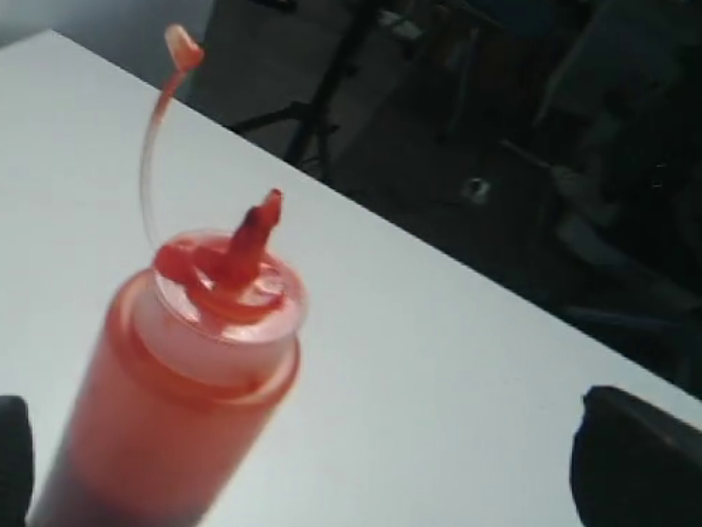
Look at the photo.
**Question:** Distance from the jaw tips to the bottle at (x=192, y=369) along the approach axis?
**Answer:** 8.7 cm.

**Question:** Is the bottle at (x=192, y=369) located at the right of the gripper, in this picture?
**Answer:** No.

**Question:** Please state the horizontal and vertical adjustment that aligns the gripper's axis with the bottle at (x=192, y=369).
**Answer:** Left by 3.4 cm, down by 2.7 cm.

